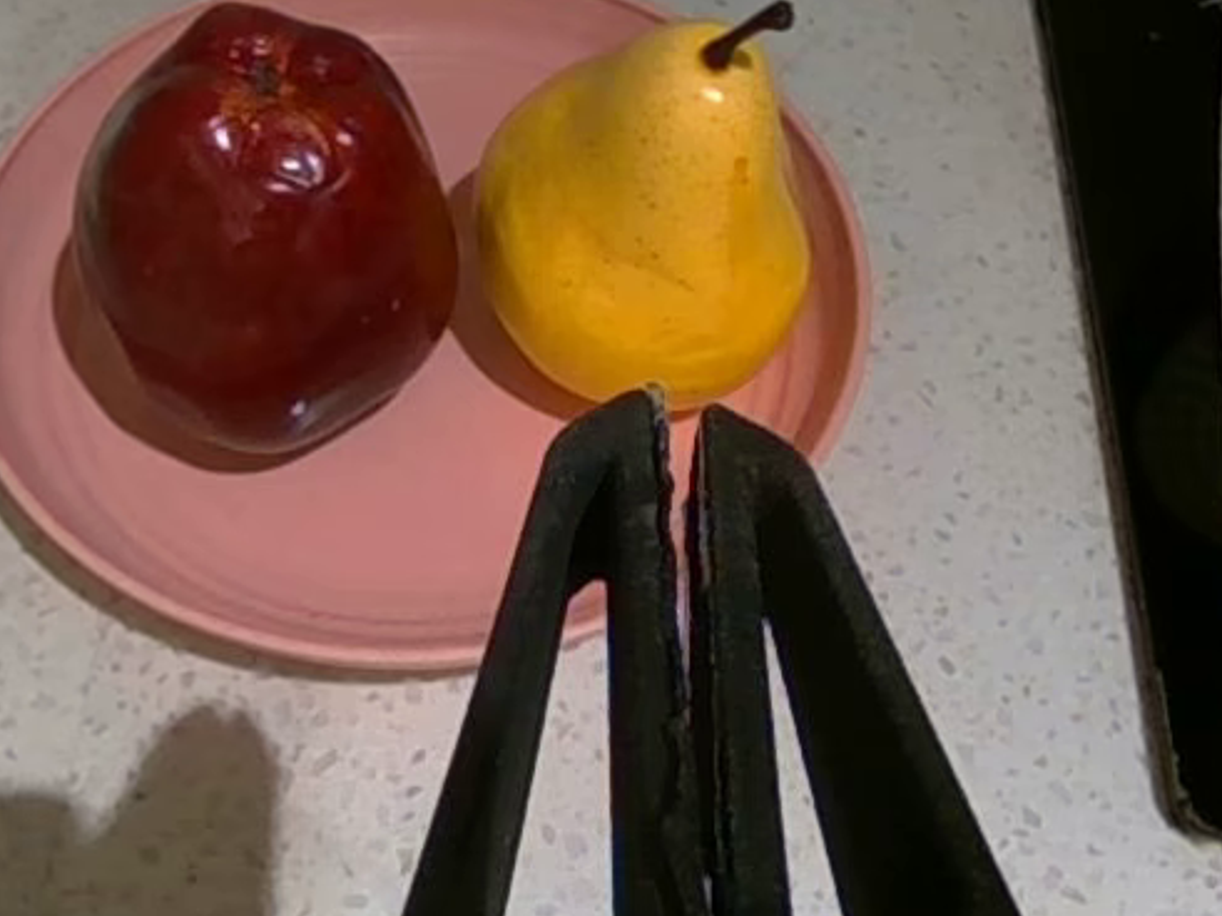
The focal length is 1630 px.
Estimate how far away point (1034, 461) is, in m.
0.37
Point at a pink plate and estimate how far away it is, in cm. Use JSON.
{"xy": [324, 556], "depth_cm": 33.6}
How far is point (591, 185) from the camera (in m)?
0.31
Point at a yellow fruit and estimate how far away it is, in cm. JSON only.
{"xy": [633, 190], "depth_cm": 30.7}
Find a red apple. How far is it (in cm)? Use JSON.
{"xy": [267, 252], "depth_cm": 29.0}
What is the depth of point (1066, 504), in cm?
36.0
